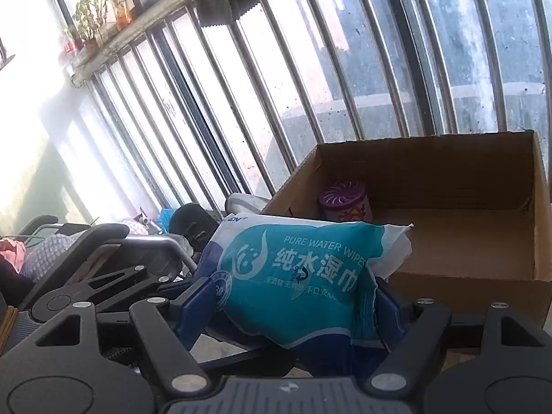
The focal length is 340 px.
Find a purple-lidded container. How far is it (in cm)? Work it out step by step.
Position in the image: (344, 201)
Endpoints: (319, 201), (368, 201)
Apparent size = 368 − 319 = 49 px
Physical size ≈ 7.3 cm
Depth = focal length × physical size ÷ apparent size = 340 × 7.3 ÷ 49 = 50.7 cm
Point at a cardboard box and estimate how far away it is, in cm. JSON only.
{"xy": [474, 194], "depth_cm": 42.3}
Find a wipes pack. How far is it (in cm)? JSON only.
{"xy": [296, 283], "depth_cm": 11.4}
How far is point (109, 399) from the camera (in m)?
0.046
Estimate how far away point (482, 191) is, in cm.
41.3
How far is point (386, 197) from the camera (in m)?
0.505
